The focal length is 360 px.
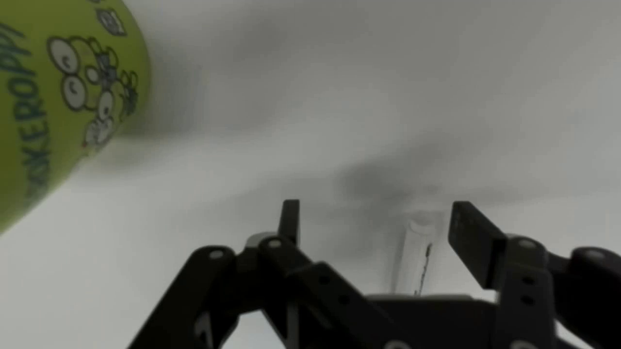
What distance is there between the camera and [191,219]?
0.688 ft

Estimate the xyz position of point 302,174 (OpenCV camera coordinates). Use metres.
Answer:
(-0.006, -0.001, 0.191)

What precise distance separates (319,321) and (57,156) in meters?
0.091

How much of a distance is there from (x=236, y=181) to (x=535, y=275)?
0.472ft

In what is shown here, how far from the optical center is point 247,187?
0.197 meters

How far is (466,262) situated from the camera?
14.8 cm

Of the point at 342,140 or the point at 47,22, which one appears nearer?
the point at 47,22

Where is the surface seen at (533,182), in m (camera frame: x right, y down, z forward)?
(0.116, 0.003, 0.188)

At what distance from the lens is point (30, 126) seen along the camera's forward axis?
9.4 cm

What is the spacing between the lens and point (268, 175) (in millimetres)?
192

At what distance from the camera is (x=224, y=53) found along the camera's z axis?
0.160 m

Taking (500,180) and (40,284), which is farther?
(40,284)

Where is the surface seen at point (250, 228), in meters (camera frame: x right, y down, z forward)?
(-0.037, 0.031, 0.212)

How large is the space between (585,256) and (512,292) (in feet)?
0.139

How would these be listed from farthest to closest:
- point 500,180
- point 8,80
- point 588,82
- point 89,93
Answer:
point 500,180 > point 588,82 > point 89,93 > point 8,80

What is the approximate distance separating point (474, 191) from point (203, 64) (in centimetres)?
15.3

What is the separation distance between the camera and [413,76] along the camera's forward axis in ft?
0.531

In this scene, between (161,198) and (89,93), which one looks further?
(161,198)

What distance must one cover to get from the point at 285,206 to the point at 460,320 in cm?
8.2

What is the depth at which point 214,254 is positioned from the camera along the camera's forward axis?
11.1 cm

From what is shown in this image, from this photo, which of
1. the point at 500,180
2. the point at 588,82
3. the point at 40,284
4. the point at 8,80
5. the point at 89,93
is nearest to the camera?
the point at 8,80

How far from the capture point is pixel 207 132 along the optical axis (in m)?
0.180

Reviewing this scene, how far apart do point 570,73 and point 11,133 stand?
0.205 meters
